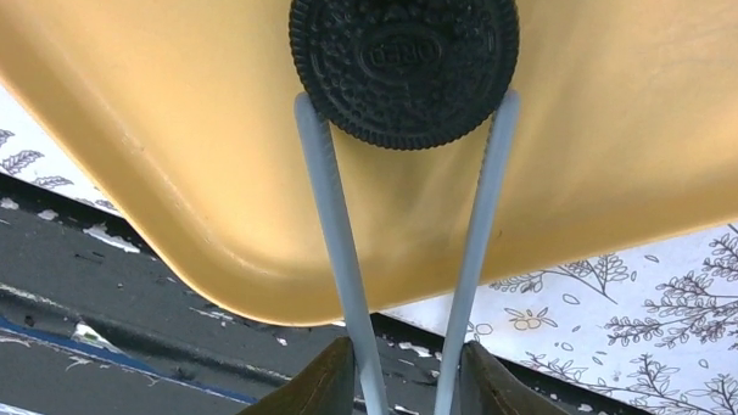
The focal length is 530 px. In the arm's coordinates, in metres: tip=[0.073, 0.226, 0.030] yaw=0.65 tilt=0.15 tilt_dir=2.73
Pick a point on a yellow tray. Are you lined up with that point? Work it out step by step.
Yellow tray: at (721, 99)
Where the gripper would land: (413, 285)
Gap right in the image ≈ 0.071 m
Gap up in the image ≈ 0.064 m
Image right, in the arm's axes = (cos(yaw), sin(yaw)) = (cos(0.65), sin(0.65)) = (0.796, 0.605)
Image up, in the arm's axes = (-sin(yaw), cos(yaw)) = (-0.605, 0.796)
Move = gap right × image right + gap up × image up = 0.071 × (0.796, 0.605) + 0.064 × (-0.605, 0.796) = (0.018, 0.094) m
Goal = tip + move = (0.073, 0.226) + (0.018, 0.094) = (0.091, 0.320) m
Distance to move = √(0.018² + 0.094²) = 0.096 m
Lined up (within 0.02 m)? 0.096 ≥ 0.02, so no
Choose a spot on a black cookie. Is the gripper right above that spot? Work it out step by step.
Black cookie: at (406, 48)
Where the gripper would land: (413, 285)
Gap right in the image ≈ 0.001 m
Gap up in the image ≈ 0.081 m
Image right, in the arm's axes = (cos(yaw), sin(yaw)) = (cos(0.65), sin(0.65)) = (0.796, 0.605)
Image up, in the arm's axes = (-sin(yaw), cos(yaw)) = (-0.605, 0.796)
Move = gap right × image right + gap up × image up = 0.001 × (0.796, 0.605) + 0.081 × (-0.605, 0.796) = (-0.048, 0.065) m
Goal = tip + move = (0.073, 0.226) + (-0.048, 0.065) = (0.025, 0.291) m
Distance to move = √((-0.048)² + 0.065²) = 0.081 m
Lined up (within 0.02 m)? 0.081 ≥ 0.02, so no
